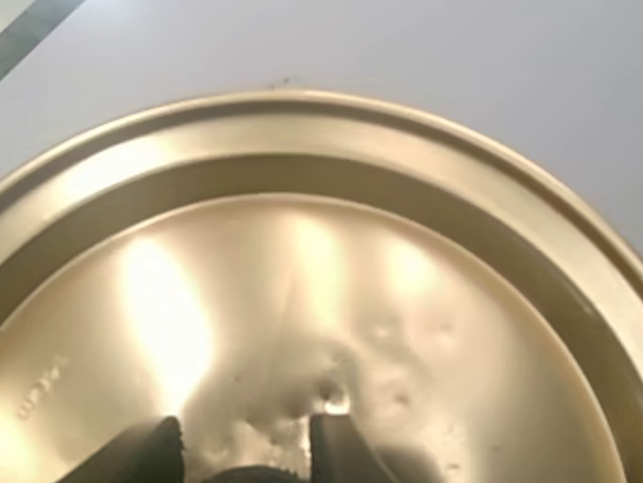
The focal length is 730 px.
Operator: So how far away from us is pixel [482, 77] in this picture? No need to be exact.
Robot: About 0.42 m.
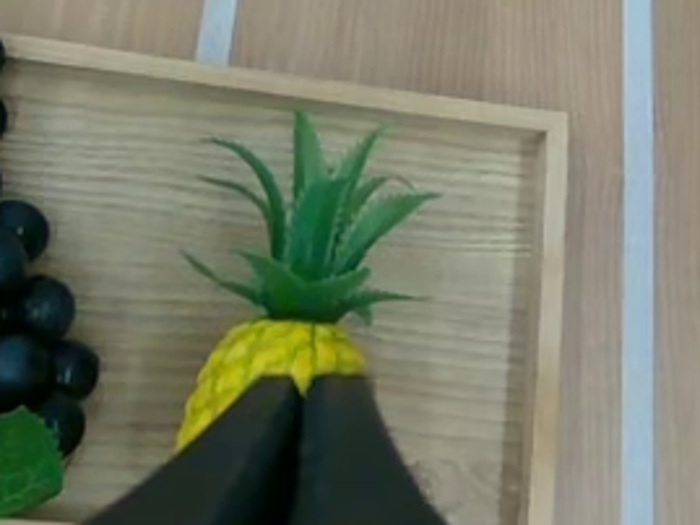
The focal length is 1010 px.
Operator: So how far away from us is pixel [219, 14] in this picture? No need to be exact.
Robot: About 0.38 m.
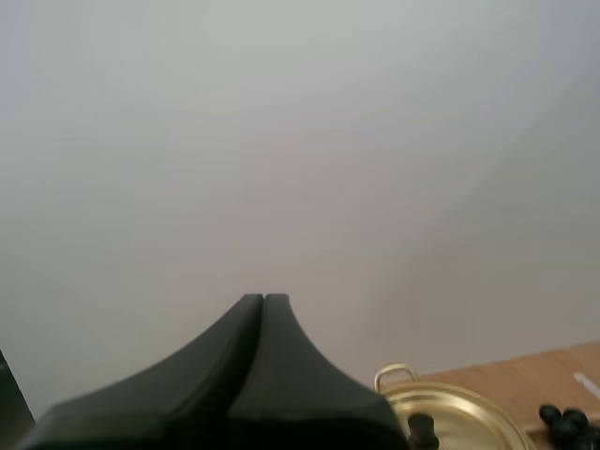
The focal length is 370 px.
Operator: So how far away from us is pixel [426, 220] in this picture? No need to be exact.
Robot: About 0.50 m.
